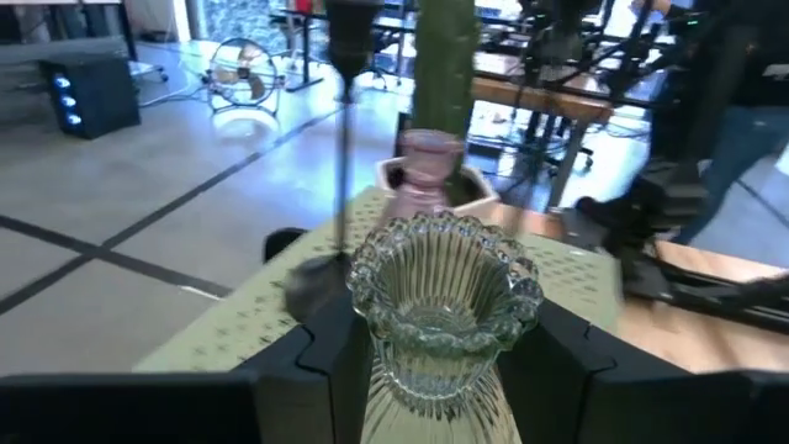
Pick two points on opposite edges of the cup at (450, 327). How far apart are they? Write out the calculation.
Actual span ≈ 3.3 cm
Opposite edges: (369, 327), (533, 327)
Span in pixels = 533 - 369 = 164 px
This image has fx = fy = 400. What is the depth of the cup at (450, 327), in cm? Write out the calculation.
Depth = focal length * actual span / span in pixels = 400 * 3.3 / 164 = 8.0 cm
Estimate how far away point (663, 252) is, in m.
0.645
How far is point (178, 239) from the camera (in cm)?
180.4
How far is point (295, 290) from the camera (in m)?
0.247
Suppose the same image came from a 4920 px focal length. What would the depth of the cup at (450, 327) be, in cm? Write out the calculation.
Depth = focal length * actual span / span in pixels = 4920 * 3.3 / 164 = 99.0 cm
